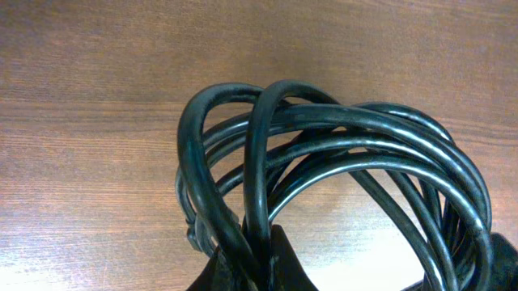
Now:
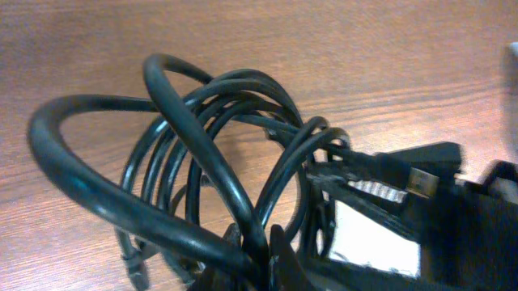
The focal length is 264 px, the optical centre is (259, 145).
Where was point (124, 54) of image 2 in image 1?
[229, 28]
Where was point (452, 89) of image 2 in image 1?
[503, 131]
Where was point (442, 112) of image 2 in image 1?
[488, 150]
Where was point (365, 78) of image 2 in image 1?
[428, 102]
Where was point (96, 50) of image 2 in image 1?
[207, 19]
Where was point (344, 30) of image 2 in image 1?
[420, 54]
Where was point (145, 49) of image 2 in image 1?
[247, 28]
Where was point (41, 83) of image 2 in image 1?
[155, 36]
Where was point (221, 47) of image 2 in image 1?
[311, 42]
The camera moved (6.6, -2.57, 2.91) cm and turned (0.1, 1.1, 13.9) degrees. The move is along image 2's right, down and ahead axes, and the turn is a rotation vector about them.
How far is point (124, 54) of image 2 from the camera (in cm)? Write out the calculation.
Same point in image 1: (229, 28)
Lens distortion: small
Without the rotation = (229, 28) rotated by (-0.1, -1.1, -13.9) degrees = (197, 39)
Disparity in x = 197 - 124 = 73 px
Pixels from centre = 197 - 259 = -62 px
Depth = (focal length * move right - pixels from centre * move ahead) / disparity = (264 * 6.6 - (-62) * 2.91) / 73 = (1742.4 - (-180.42)) / 73 = 1922.82 / 73 = 26.3 cm
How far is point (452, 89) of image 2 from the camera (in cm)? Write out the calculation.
Same point in image 1: (503, 131)
Lens distortion: small
Without the rotation = (503, 131) rotated by (-0.1, -1.1, -13.9) degrees = (484, 75)
Disparity in x = 484 - 452 = 32 px
Pixels from centre = 484 - 259 = 225 px
Depth = (focal length * move right - pixels from centre * move ahead) / disparity = (264 * 6.6 - 225 * 2.91) / 32 = (1742.4 - 654.75) / 32 = 1087.65 / 32 = 34.0 cm
